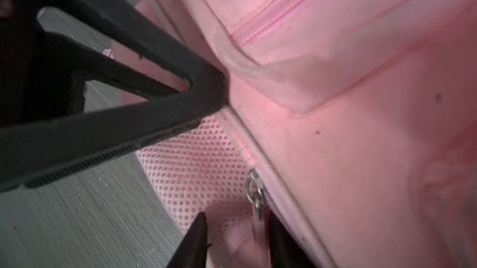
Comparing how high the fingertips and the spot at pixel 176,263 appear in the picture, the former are higher.
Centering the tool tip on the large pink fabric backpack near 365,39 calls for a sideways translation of 44 mm right.
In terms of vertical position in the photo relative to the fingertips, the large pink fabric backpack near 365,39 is further up.
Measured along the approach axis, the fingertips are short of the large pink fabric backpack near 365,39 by 7 mm.
